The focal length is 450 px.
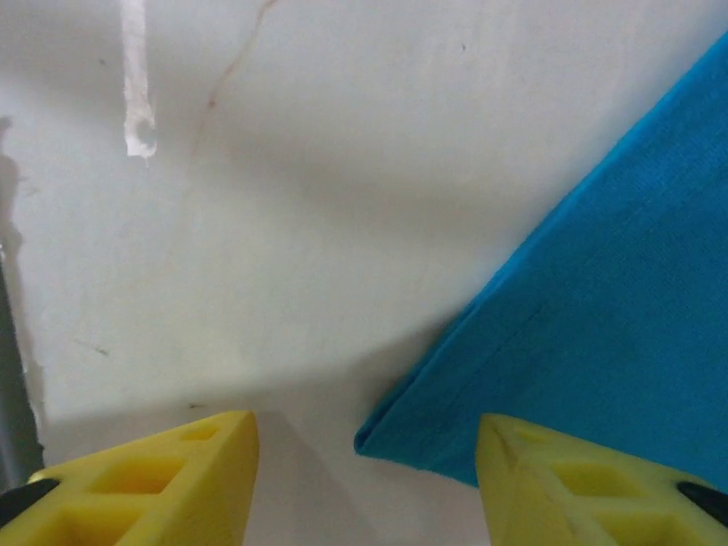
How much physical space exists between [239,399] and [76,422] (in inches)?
1.41

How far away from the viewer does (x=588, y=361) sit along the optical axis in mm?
98

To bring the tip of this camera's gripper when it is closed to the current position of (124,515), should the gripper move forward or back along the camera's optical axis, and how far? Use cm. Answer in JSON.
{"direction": "back", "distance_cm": 3.4}

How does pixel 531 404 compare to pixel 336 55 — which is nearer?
pixel 336 55

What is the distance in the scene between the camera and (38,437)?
0.319 ft

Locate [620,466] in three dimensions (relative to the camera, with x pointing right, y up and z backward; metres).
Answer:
(0.040, -0.030, -0.069)

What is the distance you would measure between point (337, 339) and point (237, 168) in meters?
0.038

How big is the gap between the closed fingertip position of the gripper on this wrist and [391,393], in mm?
10

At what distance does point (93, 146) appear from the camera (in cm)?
7.2

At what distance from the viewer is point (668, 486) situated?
63 millimetres

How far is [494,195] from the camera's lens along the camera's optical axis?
0.261ft

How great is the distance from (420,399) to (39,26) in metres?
0.094

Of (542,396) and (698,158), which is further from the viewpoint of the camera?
(542,396)

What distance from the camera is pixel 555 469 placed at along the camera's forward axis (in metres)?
0.071

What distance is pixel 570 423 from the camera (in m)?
0.106

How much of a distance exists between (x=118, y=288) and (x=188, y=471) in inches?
1.45

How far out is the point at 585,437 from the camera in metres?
0.109

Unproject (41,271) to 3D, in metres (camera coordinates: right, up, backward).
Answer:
(-0.058, 0.000, -0.080)

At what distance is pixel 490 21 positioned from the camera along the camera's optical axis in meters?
0.067

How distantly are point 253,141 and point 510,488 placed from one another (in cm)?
7.2

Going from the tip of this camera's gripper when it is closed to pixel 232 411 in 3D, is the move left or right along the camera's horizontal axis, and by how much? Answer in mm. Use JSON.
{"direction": "left", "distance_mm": 27}

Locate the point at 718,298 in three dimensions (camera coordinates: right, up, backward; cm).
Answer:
(7.5, -0.5, -9.3)

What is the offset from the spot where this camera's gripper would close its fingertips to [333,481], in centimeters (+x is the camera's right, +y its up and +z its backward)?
(-0.8, -1.8, -1.6)

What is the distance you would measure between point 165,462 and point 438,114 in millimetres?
72

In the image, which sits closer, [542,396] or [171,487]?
[171,487]
